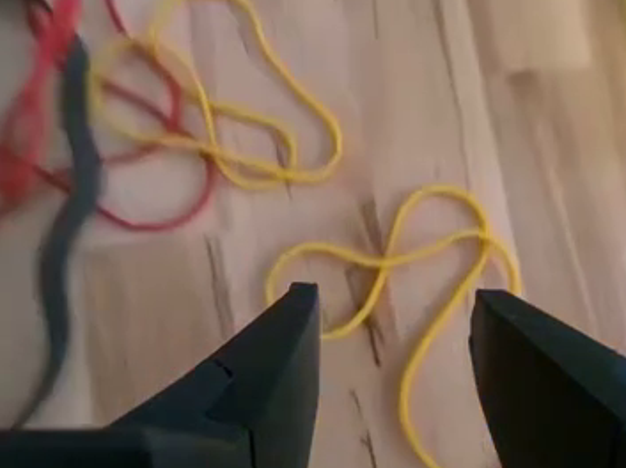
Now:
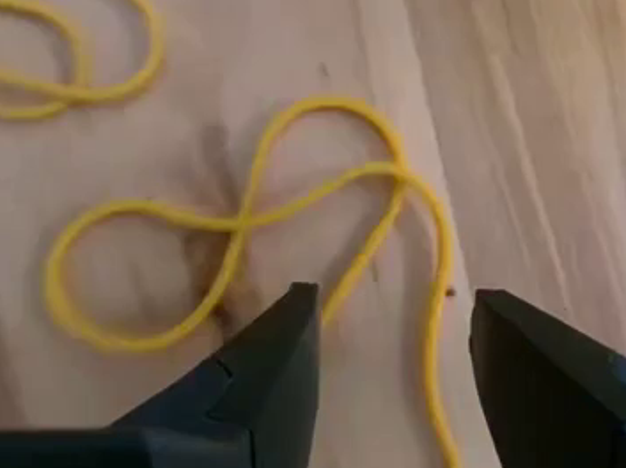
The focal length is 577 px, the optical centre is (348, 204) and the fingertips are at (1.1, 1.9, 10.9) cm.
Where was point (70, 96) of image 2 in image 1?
[285, 177]
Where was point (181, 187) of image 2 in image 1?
[348, 238]
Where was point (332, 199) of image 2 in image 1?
[442, 252]
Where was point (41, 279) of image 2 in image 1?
[261, 290]
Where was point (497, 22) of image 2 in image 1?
[551, 143]
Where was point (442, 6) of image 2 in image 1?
[516, 131]
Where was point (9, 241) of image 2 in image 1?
[242, 264]
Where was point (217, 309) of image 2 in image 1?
[366, 320]
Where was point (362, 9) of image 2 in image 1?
[464, 130]
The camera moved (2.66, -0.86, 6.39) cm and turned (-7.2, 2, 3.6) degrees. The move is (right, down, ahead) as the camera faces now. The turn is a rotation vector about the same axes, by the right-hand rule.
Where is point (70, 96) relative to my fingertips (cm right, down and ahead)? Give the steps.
Same point in image 1: (285, 177)
Lens distortion: small
With the camera's turn undone = (285, 177) rotated by (7.2, -2, -3.6) degrees = (260, 108)
Shift in x = 260 - 70 = 190 px
Pixels from centre = 260 - 348 = -88 px
Depth = (focal length · move right - pixels from centre · move ahead) / shift = (577 · 2.66 - (-88) · 6.39) / 190 = (1534.82 - (-562.32)) / 190 = 2097.14 / 190 = 11.0 cm
Right of the camera = (x - centre x) · depth / focal length = (70 - 348) · 11.0 / 577 = -5.3 cm
Down from the camera = (y - centre y) · depth / focal length = (96 - 204) · 11.0 / 577 = -2.1 cm
Offset = (right, down, depth) - fingertips = (-5.3, -2.1, 11.0) - (1.1, 1.9, 10.9) = (-6.4, -4.0, 0.1) cm
Between the fingers? no
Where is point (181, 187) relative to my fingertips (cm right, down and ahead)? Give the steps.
Same point in image 1: (348, 238)
Lens distortion: small
With the camera's turn undone = (348, 238) rotated by (7.2, -2, -3.6) degrees = (328, 166)
Shift in x = 328 - 181 = 147 px
Pixels from centre = 328 - 348 = -20 px
Depth = (focal length · move right - pixels from centre · move ahead) / shift = (577 · 2.66 - (-20) · 6.39) / 147 = (1534.82 - (-127.8)) / 147 = 1662.62 / 147 = 11.3 cm
Right of the camera = (x - centre x) · depth / focal length = (181 - 348) · 11.3 / 577 = -3.3 cm
Down from the camera = (y - centre y) · depth / focal length = (187 - 204) · 11.3 / 577 = -0.3 cm
Offset = (right, down, depth) - fingertips = (-3.3, -0.3, 11.3) - (1.1, 1.9, 10.9) = (-4.4, -2.2, 0.4) cm
Between the fingers? no
